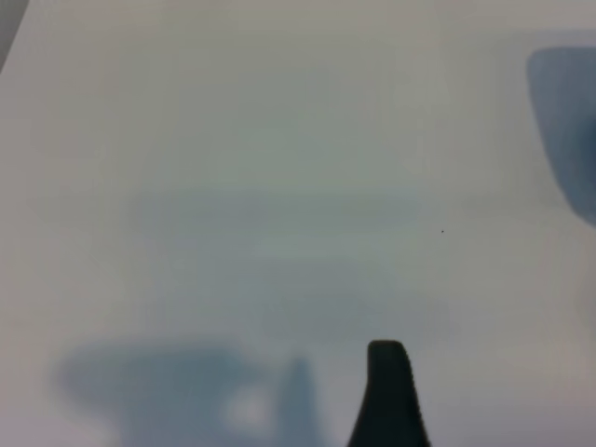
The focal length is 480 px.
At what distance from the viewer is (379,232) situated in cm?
36.3

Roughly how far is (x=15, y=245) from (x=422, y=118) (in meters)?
0.337

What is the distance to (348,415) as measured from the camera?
29.6 centimetres

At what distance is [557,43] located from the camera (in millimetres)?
473

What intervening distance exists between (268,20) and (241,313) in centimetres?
29.6

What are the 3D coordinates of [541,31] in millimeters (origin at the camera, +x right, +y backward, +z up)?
(236, -481, 179)

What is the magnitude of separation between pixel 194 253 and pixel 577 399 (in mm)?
270

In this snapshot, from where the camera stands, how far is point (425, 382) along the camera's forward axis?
307 mm

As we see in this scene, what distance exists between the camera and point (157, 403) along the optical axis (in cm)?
29.7

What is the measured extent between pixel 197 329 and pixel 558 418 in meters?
0.233

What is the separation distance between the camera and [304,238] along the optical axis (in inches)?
14.12

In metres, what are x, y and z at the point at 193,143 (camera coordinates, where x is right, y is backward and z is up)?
(-0.092, -0.401, 0.056)

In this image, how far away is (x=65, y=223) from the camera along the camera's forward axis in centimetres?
36.1

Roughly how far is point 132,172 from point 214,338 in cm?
15.4

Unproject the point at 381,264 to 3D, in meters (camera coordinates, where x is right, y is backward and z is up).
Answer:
(0.056, -0.349, -0.038)

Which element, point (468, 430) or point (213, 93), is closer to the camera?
point (468, 430)

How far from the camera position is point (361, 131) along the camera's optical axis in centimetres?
41.2

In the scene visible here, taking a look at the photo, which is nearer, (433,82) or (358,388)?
(358,388)

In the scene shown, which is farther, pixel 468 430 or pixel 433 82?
pixel 433 82

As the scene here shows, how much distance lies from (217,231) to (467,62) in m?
0.286

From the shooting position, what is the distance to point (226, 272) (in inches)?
13.51
